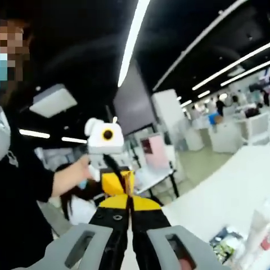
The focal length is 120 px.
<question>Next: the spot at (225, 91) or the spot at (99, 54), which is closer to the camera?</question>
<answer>The spot at (99, 54) is closer to the camera.</answer>
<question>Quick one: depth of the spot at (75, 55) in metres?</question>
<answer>About 1.64m.</answer>
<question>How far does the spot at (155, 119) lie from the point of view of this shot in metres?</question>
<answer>Depth: 0.54m.</answer>
